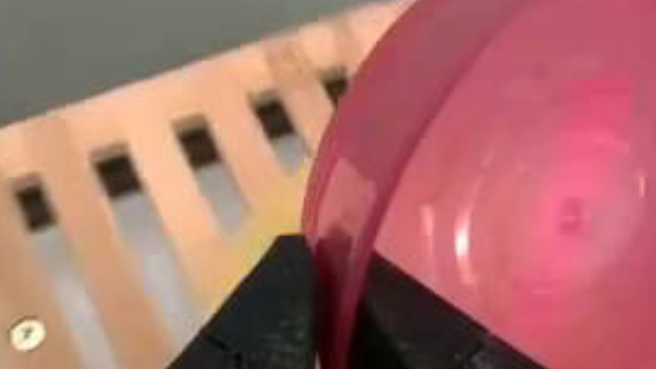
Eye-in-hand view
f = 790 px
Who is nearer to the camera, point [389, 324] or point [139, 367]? point [389, 324]
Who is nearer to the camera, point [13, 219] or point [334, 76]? point [13, 219]
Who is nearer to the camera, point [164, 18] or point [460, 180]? point [460, 180]
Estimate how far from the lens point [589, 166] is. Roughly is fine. 15 cm
